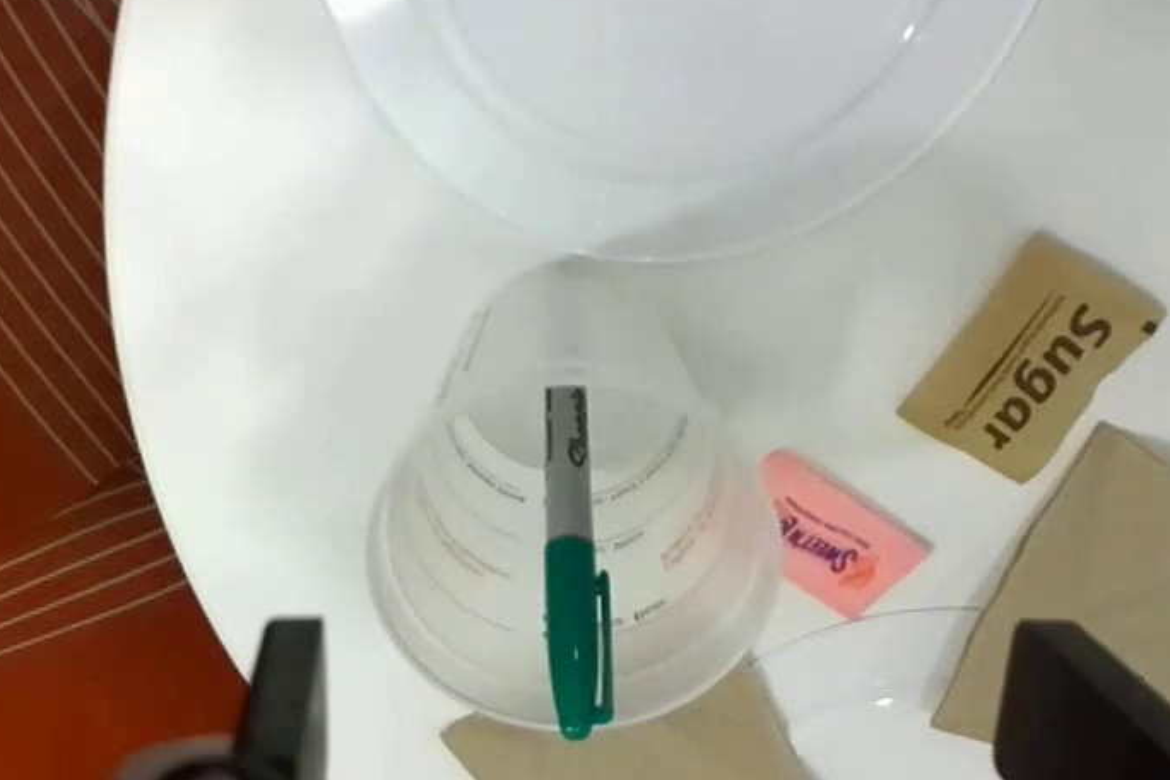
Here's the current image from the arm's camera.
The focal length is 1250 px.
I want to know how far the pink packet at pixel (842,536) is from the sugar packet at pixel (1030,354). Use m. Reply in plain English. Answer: The estimated distance from the sugar packet at pixel (1030,354) to the pink packet at pixel (842,536) is 0.077 m.
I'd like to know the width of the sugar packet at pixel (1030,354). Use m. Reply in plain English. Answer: The physical width of the sugar packet at pixel (1030,354) comes out to 0.045 m.
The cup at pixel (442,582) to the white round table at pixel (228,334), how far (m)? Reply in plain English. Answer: The distance from the cup at pixel (442,582) to the white round table at pixel (228,334) is 0.117 m.
